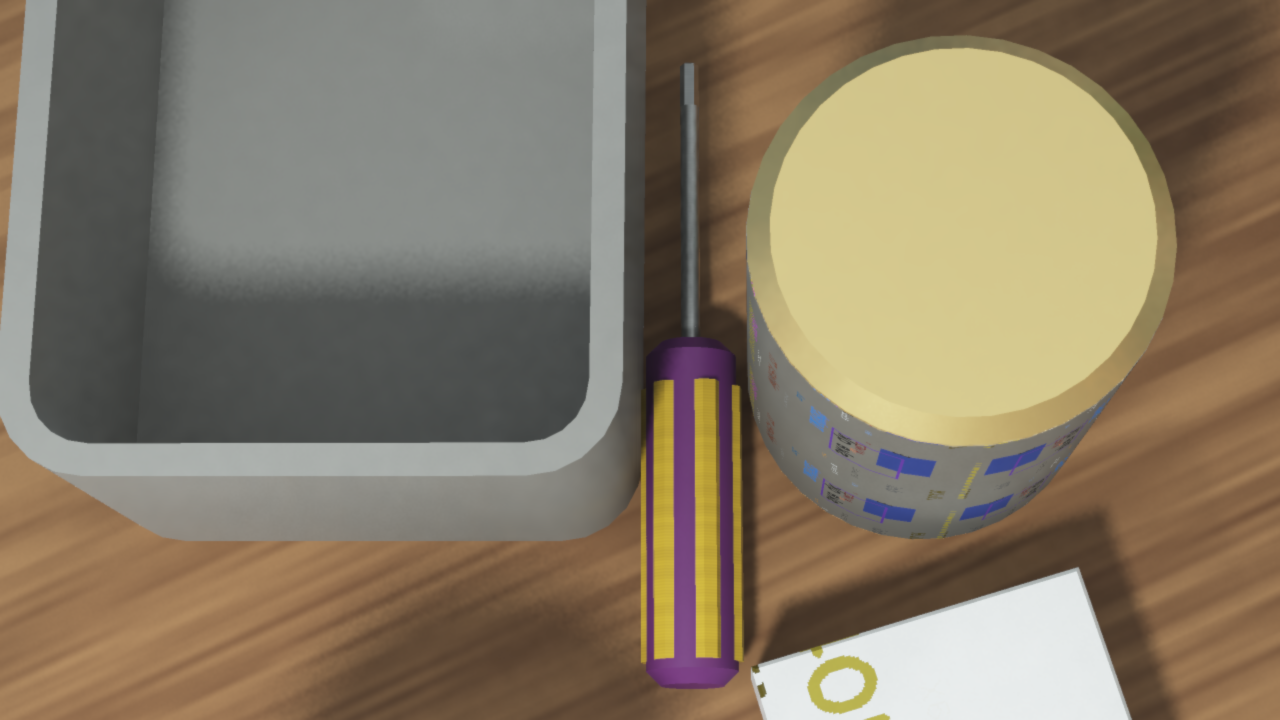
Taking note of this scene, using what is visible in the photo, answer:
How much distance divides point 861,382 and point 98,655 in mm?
197

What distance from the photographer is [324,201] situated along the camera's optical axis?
0.499m

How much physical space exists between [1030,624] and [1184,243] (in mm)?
100

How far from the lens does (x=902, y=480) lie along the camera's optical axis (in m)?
0.411

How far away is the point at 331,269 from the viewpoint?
1.624 ft

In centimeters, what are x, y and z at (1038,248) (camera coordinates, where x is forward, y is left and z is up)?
(37.7, -6.8, 1.9)

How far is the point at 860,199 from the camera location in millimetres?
381

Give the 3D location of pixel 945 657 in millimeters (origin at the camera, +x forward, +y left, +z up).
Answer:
(443, -61, -60)

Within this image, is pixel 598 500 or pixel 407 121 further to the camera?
pixel 407 121

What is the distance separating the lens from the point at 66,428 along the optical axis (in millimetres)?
434

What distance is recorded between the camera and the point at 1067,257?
377 millimetres

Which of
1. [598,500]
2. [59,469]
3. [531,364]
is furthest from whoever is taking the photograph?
[531,364]

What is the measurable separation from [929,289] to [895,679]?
0.101m

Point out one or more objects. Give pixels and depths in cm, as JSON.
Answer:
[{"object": "screwdriver", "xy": [691, 474], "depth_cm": 46.2}]

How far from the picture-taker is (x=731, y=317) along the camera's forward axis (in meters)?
0.491

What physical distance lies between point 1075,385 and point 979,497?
0.061 metres

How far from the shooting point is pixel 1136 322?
374 mm

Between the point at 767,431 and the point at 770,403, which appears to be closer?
the point at 770,403
